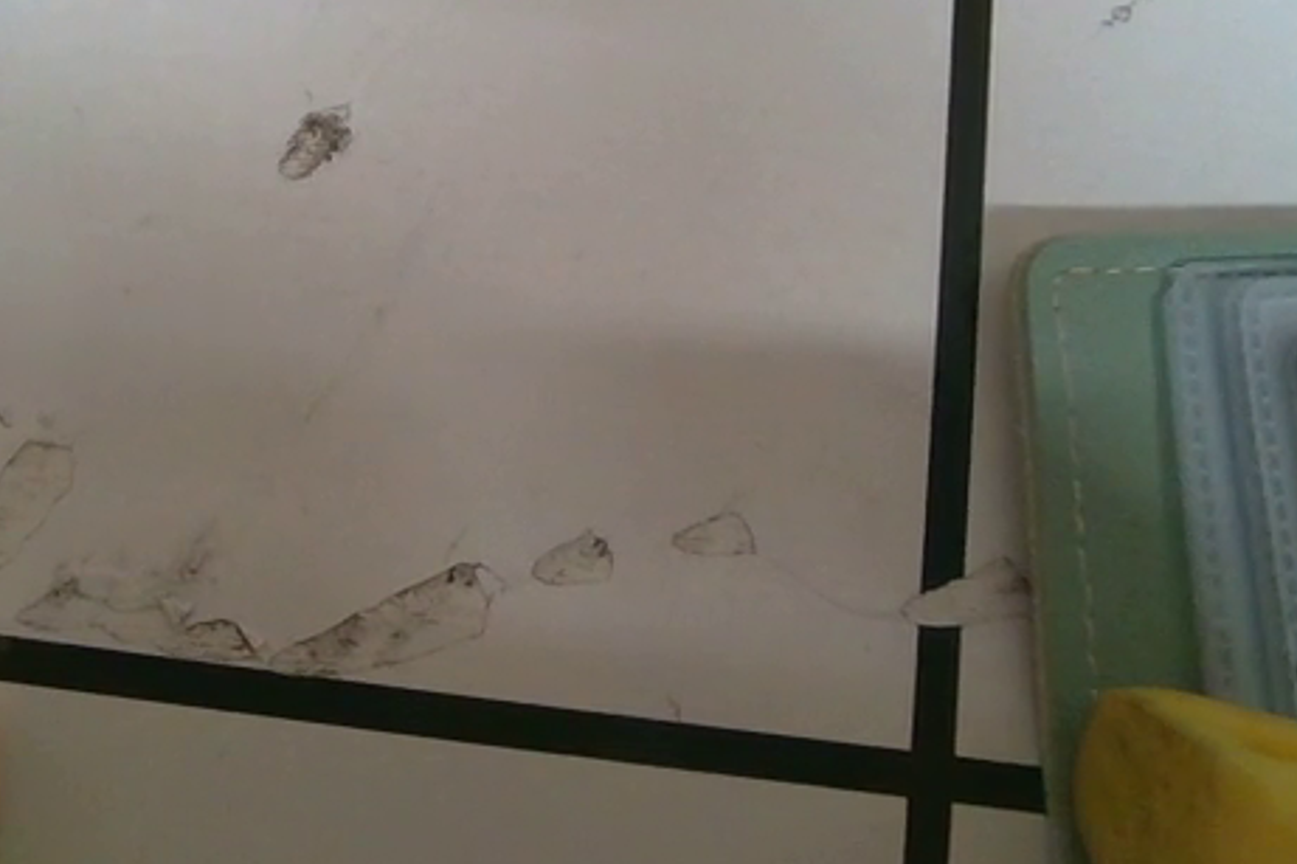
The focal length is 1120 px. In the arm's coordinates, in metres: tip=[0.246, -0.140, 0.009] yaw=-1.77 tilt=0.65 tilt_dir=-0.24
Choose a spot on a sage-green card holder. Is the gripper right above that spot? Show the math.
Sage-green card holder: at (1101, 583)
Spot straight below the gripper: (532, 732)
Offset right in the picture ≈ 0.052 m
Offset up in the picture ≈ 0.012 m
Picture right, in the arm's axes = (cos(yaw), sin(yaw)) = (cos(-1.77), sin(-1.77)) = (-0.198, -0.980)
Picture up, in the arm's axes = (-sin(yaw), cos(yaw)) = (0.980, -0.198)
Move = offset right × picture right + offset up × picture up = 0.052 × (-0.198, -0.980) + 0.012 × (0.980, -0.198) = (0.001, -0.053) m
Goal = tip + move = (0.246, -0.140) + (0.001, -0.053) = (0.247, -0.193) m
Distance to move = √(0.001² + (-0.053)²) = 0.053 m
Lined up (within 0.02 m)? 0.053 ≥ 0.02, so no
